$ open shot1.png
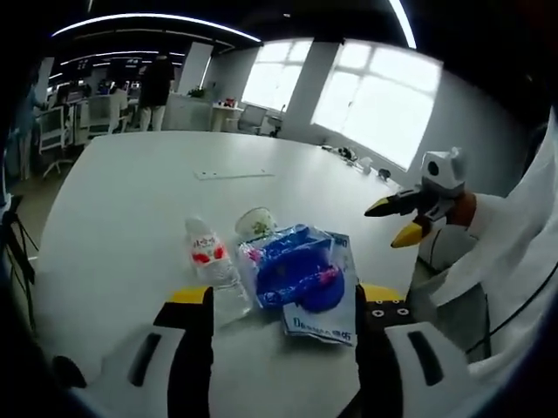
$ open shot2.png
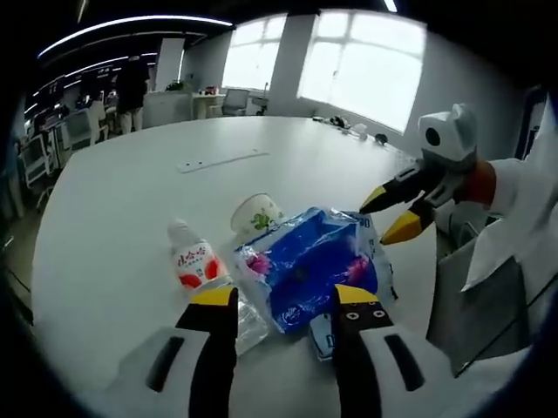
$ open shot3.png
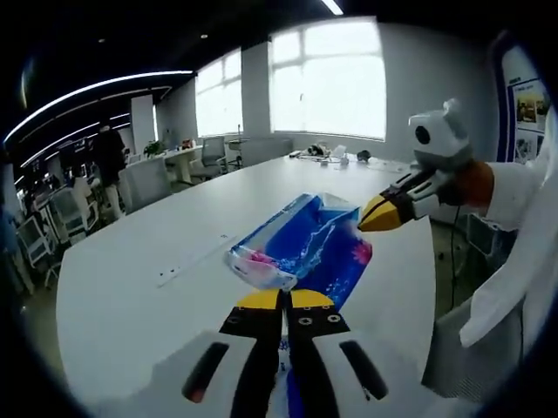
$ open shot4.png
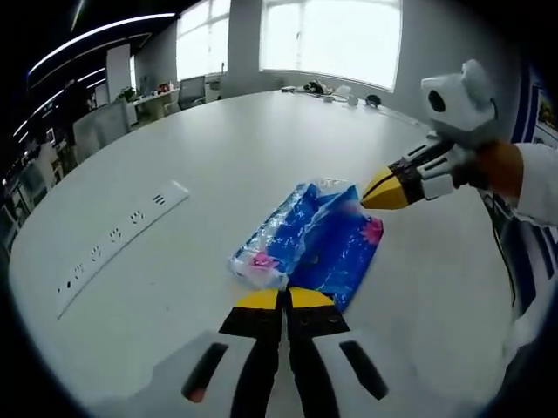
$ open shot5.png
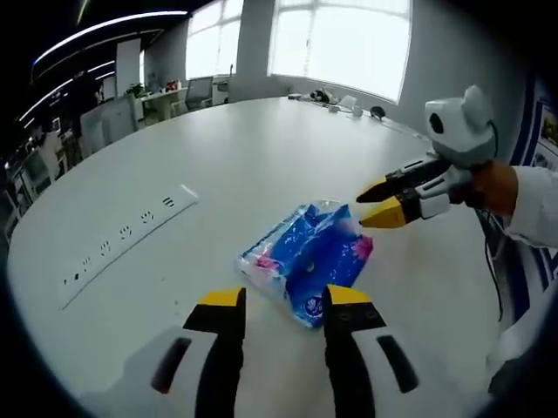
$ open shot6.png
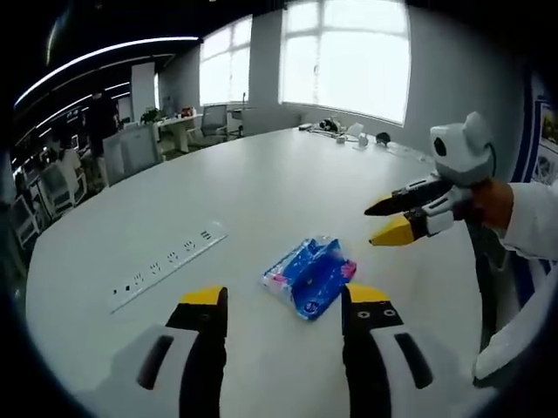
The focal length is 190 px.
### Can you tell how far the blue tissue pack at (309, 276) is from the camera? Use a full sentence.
Looking through the camera, the blue tissue pack at (309, 276) is about 25.7 centimeters away.

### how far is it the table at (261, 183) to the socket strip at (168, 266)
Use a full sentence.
Taking depth into account, the table at (261, 183) and the socket strip at (168, 266) are 35.2 centimeters apart.

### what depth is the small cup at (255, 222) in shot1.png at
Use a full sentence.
The depth of the small cup at (255, 222) in shot1.png is 30.7 centimeters.

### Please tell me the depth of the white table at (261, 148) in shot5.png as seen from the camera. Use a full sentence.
The distance between the lens and the white table at (261, 148) in shot5.png is 40.3 centimeters.

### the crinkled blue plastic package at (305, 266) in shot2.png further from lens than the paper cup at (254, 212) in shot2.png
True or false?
false

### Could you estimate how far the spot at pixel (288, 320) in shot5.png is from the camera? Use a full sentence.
Measured from the camera, the spot at pixel (288, 320) in shot5.png is 14.4 centimeters away.

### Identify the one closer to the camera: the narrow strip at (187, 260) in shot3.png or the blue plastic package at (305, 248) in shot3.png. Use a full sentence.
From the camera's viewpoint, the closer of the narrow strip at (187, 260) in shot3.png and the blue plastic package at (305, 248) in shot3.png is the blue plastic package.

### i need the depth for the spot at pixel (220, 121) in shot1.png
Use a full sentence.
The scene depth at the spot at pixel (220, 121) in shot1.png is 314.7 centimeters.

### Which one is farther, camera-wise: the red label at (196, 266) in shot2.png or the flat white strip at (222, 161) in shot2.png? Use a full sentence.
Of the red label at (196, 266) in shot2.png and the flat white strip at (222, 161) in shot2.png, the one farther from the camera is the flat white strip.

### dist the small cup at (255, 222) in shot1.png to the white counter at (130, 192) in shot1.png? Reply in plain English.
Straight-line distance, the small cup at (255, 222) in shot1.png to the white counter at (130, 192) in shot1.png: 31.9 centimeters.

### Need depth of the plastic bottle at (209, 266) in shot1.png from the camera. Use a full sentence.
The plastic bottle at (209, 266) in shot1.png has a depth from the camera of 20.5 centimeters.

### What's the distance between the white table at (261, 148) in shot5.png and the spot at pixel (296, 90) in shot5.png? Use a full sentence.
The direct distance between the white table at (261, 148) in shot5.png and the spot at pixel (296, 90) in shot5.png works out to 212.2 centimeters.

